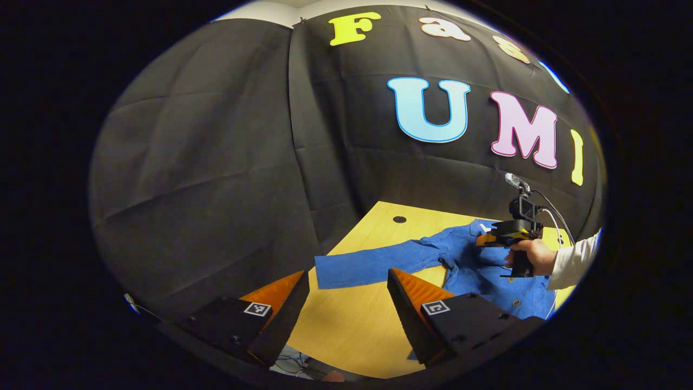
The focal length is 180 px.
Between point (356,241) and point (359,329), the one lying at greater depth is point (356,241).
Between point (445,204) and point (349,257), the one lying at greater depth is point (445,204).
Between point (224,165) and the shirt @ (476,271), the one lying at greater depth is point (224,165).
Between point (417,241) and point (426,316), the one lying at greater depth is point (417,241).
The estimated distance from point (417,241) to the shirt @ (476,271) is 23.1 cm.
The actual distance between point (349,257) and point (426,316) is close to 43.2 cm.
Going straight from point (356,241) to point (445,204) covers 45.5 cm.
